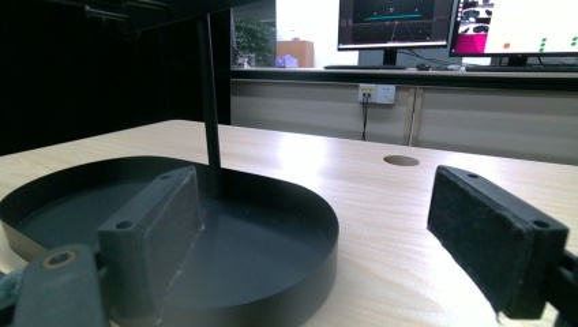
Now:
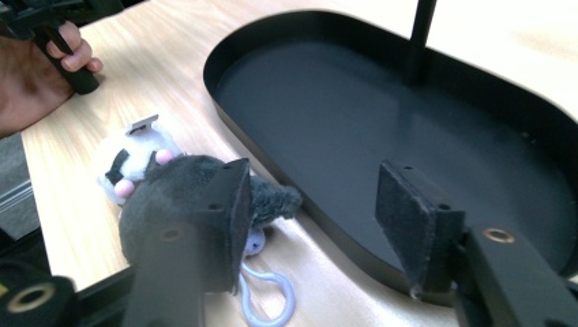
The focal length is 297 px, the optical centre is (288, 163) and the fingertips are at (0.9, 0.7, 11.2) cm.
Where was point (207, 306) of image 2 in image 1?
out of view
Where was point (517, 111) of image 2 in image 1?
[289, 199]
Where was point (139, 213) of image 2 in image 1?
out of view
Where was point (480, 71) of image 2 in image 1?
[261, 177]
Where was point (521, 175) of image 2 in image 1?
[299, 239]
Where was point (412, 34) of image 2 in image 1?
[209, 160]
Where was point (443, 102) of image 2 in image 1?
[245, 206]
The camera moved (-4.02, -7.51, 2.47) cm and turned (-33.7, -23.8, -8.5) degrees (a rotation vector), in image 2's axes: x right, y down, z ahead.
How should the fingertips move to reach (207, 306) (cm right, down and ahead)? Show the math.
Same point in image 1: out of view, so can't triangulate
Depth by eye ≈ 16.0 cm
Right of the camera = (x - centre x) * depth / focal length = (207 - 288) * 16.0 / 297 = -4.4 cm
Down from the camera = (y - centre y) * depth / focal length = (306 - 163) * 16.0 / 297 = 7.7 cm
From the fingertips = (right, down, depth) - fingertips = (-4.4, 7.7, 16.0) - (0.9, 0.7, 11.2) = (-5.3, 7.0, 4.8) cm
Between the fingers? no
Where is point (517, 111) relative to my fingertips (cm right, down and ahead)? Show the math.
Same point in image 1: (289, 199)
Lens distortion: small
With the camera's turn undone = (289, 199) rotated by (33.7, 23.8, 8.5) degrees = (441, 16)
Disparity in y = 16 - 111 = -95 px
Pixels from centre = 16 - 163 = -147 px
Depth = (focal length * move down - pixels from centre * move ahead) / disparity = (297 * (-7.51) - (-147) * 2.47) / (-95) = (-2230.47 - (-363.09)) / (-95) = -1867.38 / (-95) = 19.7 cm
Right of the camera = (x - centre x) * depth / focal length = (517 - 288) * 19.7 / 297 = 15.2 cm
Down from the camera = (y - centre y) * depth / focal length = (111 - 163) * 19.7 / 297 = -3.4 cm
From the fingertips = (right, down, depth) - fingertips = (15.2, -3.4, 19.7) - (0.9, 0.7, 11.2) = (14.3, -4.1, 8.5) cm
Between the fingers? no
